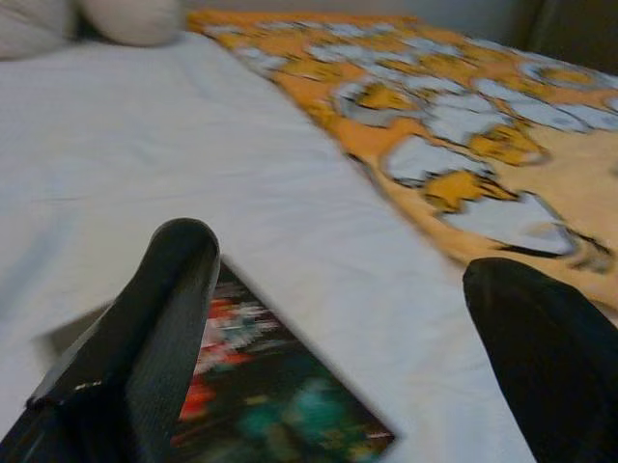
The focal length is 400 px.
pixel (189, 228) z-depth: 9.3 cm.
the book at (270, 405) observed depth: 23.1 cm.
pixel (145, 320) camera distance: 6.2 cm.
